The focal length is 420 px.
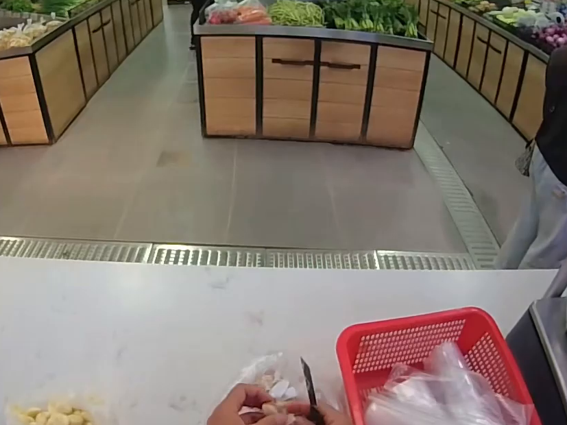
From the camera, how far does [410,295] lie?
86.9 centimetres

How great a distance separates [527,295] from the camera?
2.909 ft

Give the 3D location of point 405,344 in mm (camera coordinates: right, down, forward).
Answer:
(218, 219, 680)

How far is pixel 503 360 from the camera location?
599mm

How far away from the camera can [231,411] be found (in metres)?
0.412

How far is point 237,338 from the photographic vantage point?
715 millimetres

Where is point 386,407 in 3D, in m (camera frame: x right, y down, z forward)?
(0.166, 0.282, 0.573)

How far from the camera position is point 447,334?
703 mm

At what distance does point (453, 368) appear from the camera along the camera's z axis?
2.100 ft

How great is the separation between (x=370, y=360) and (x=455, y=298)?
32.8cm

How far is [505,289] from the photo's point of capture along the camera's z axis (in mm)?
901

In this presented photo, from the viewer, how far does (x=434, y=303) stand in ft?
2.802

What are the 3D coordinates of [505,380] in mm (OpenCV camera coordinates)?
(381, 258, 585)

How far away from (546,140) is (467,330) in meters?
1.169
